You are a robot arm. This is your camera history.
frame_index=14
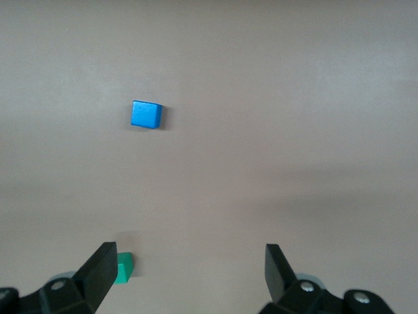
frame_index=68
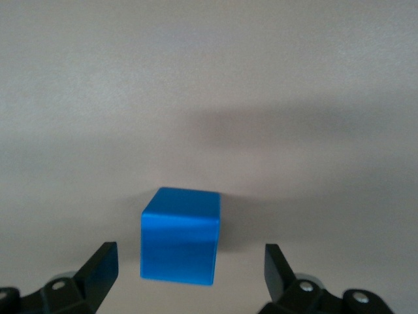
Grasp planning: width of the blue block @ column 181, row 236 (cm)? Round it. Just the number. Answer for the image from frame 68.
5

